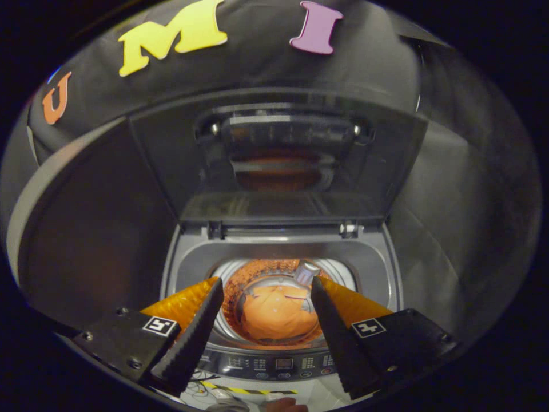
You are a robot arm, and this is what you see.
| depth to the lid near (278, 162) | 21 cm. |
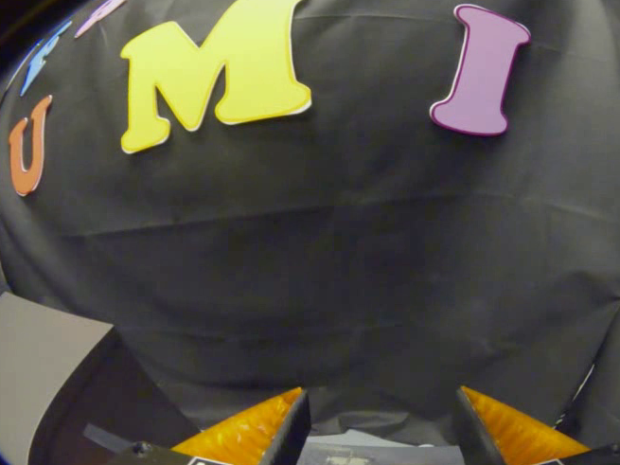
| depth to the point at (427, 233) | 52 cm. |
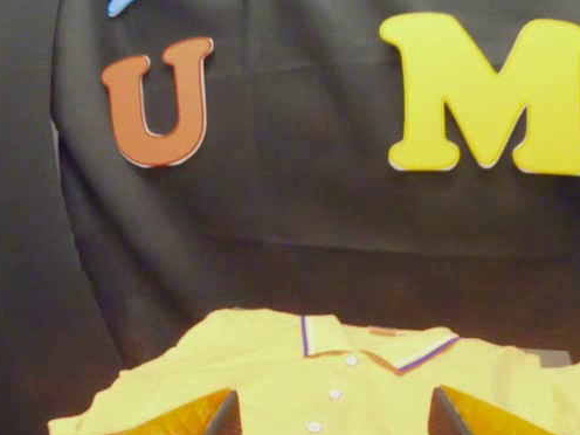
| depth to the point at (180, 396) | 26 cm. |
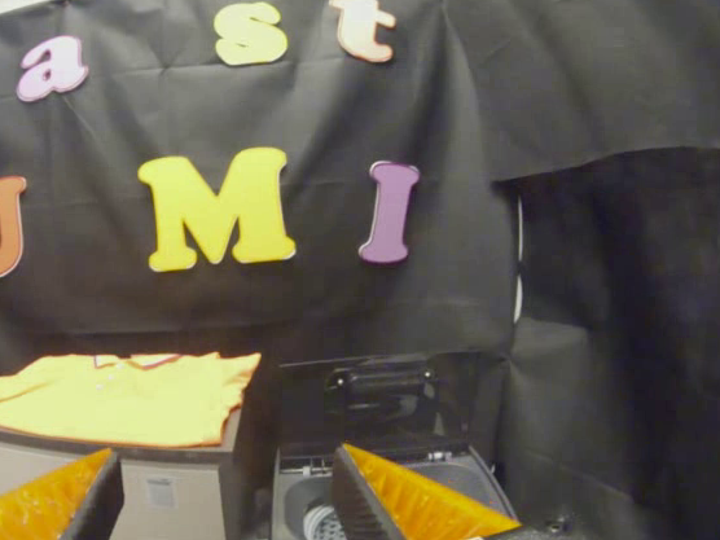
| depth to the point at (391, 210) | 106 cm. |
